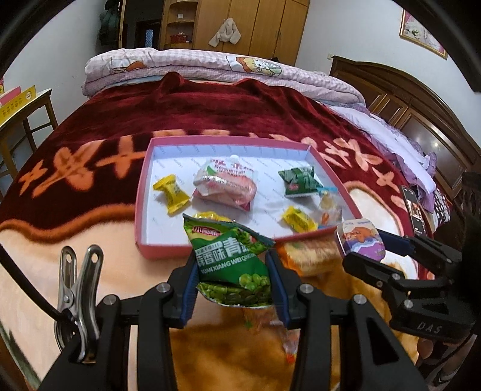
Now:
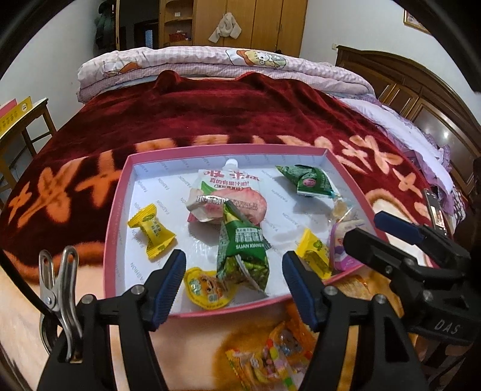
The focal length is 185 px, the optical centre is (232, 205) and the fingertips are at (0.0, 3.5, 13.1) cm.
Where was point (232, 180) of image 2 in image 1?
[232, 168]
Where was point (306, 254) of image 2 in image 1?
[290, 215]
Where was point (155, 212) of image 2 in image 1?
[175, 179]
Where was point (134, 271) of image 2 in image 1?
[155, 223]
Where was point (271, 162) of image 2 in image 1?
[263, 154]
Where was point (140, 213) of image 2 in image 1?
[163, 179]
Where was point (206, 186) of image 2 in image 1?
[211, 170]
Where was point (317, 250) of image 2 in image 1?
[297, 213]
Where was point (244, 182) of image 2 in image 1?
[241, 171]
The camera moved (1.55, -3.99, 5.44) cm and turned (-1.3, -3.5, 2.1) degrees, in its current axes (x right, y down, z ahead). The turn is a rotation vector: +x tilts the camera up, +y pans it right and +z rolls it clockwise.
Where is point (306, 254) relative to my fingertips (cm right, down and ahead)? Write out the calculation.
Same point in image 1: (290, 215)
Lens distortion: too large to triangulate
Estimated depth ≈ 14.9 cm
Right of the camera ≈ 6.4 cm
Down from the camera ≈ 4.3 cm
Offset = (right, down, depth) − fingertips = (6.4, 4.3, 14.9) − (0.0, 3.5, 13.1) = (6.4, 0.8, 1.8) cm
Would the fingertips close on that exact spot? no
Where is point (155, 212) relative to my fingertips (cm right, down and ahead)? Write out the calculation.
Same point in image 1: (175, 179)
Lens distortion: small
Corrected for the turn = (175, 179) rotated by (1.3, 3.5, -2.1) degrees = (186, 177)
Parallax in y = 177 − 212 = -35 px
Pixels from centre = 177 − 205 = -28 px
Depth = (focal length × move down − pixels from centre × move ahead) ÷ parallax = (185 × (-3.99) − (-28) × 5.44) ÷ (-35) = (-738.15 − (-152.32)) ÷ (-35) = -585.83 ÷ (-35) = 16.7 cm
Right of the camera ≈ -7.4 cm
Down from the camera ≈ 0.7 cm
Offset = (right, down, depth) − fingertips = (-7.4, 0.7, 16.7) − (0.0, 3.5, 13.1) = (-7.4, -2.8, 3.6) cm
Would the fingertips close on that exact spot? no
